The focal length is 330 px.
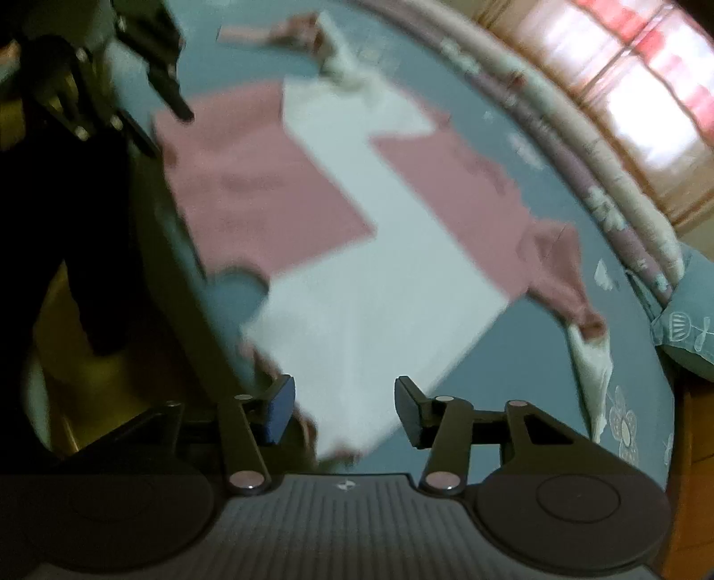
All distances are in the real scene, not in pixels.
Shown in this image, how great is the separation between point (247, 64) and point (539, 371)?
58.1 cm

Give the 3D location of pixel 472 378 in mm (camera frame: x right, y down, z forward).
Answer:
(118, 66, 285)

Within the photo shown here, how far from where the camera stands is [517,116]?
0.852m

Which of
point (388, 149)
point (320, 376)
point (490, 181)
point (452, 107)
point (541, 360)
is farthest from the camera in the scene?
point (452, 107)

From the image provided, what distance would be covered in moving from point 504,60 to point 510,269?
94.1cm

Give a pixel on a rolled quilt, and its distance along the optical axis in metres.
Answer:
(590, 180), 0.767 metres

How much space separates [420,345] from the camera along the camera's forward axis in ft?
0.899

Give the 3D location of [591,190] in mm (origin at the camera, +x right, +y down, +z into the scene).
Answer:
(760, -355, 770)

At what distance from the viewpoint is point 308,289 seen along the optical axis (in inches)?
10.06

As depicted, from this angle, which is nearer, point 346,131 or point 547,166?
point 346,131

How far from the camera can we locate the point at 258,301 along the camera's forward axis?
0.236m

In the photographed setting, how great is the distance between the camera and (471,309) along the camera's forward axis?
0.319 m

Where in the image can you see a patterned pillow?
[687,330]

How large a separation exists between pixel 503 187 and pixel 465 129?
19.0 centimetres

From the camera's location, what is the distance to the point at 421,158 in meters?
0.426

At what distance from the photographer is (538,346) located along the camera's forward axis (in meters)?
0.352

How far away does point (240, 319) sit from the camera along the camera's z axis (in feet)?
0.739

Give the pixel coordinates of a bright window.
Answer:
[643,89]

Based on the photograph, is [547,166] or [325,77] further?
[547,166]

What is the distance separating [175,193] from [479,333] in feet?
1.019
